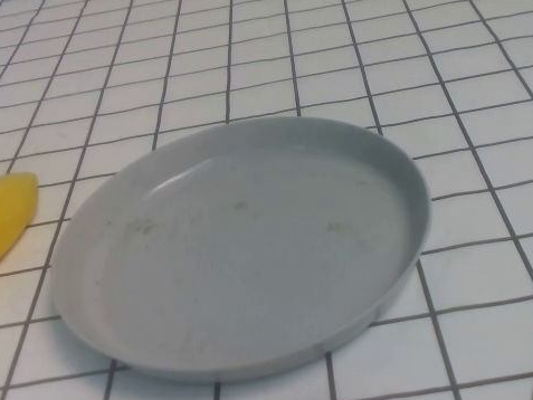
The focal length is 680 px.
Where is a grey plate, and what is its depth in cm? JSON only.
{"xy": [240, 246], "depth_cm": 35.4}
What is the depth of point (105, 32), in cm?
61.0
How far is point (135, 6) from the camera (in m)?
0.651
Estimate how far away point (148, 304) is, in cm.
32.9
